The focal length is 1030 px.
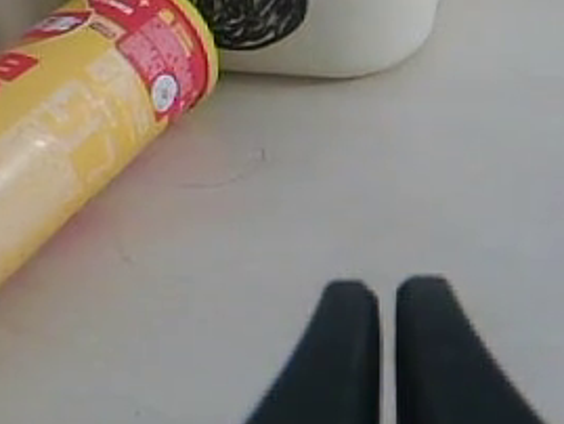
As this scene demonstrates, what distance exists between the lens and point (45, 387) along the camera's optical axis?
1.195 ft

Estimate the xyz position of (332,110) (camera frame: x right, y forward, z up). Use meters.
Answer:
(0.022, 0.469, 0.046)

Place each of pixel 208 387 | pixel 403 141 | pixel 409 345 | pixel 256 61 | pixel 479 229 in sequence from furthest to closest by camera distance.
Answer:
pixel 256 61 > pixel 403 141 > pixel 479 229 > pixel 208 387 > pixel 409 345

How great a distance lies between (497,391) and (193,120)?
38.8 cm

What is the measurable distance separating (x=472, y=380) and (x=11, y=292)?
0.327 metres

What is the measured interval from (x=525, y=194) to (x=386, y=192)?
0.056 m

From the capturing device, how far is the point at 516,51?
0.494 meters

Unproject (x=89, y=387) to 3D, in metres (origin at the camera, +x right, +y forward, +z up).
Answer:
(-0.063, 0.362, -0.057)

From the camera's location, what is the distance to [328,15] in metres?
0.453

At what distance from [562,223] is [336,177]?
0.095 meters

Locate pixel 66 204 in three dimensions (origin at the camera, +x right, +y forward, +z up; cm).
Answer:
(-7.4, 37.0, 0.3)

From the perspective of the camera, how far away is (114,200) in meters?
0.434

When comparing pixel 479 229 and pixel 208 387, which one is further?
pixel 479 229

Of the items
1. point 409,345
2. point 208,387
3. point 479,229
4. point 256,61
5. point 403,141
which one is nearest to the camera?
point 409,345

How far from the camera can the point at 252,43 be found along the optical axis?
471mm

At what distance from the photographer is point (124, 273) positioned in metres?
0.401

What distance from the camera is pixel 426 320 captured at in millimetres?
108

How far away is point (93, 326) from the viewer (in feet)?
1.255

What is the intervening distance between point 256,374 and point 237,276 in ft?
0.156

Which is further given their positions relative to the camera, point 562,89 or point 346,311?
point 562,89

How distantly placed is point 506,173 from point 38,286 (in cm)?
18.8

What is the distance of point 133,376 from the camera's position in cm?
36.4

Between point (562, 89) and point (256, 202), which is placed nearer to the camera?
point (256, 202)
